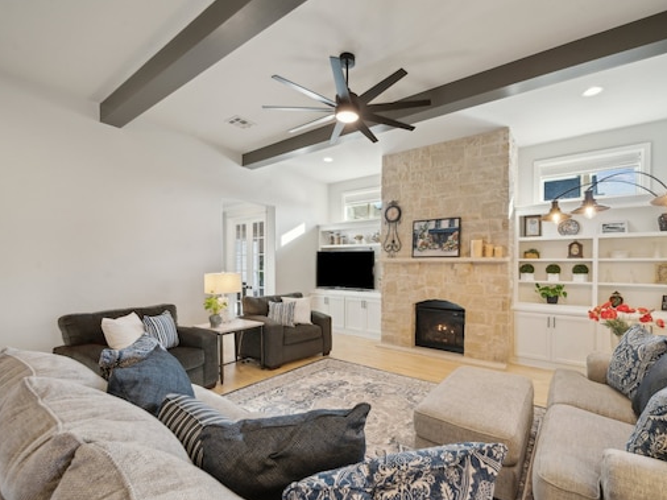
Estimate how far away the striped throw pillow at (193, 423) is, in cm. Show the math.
Edge pixels: (169, 394), (201, 467)
Physical size ≈ 25.0 cm
Size in pixels = sqrt((201 - 169)^2 + (467 - 394)^2) = 80 px
Focal length ≈ 320 px
Distance from the camera = focal length * physical size / size in pixels = 320 * 25.0 / 80 = 100.0 cm
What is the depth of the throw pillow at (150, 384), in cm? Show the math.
Edge pixels: (109, 393), (177, 358)
Physical size ≈ 30.7 cm
Size in pixels = sqrt((177 - 109)^2 + (393 - 358)^2) = 76 px
Distance from the camera = focal length * physical size / size in pixels = 320 * 30.7 / 76 = 129.3 cm
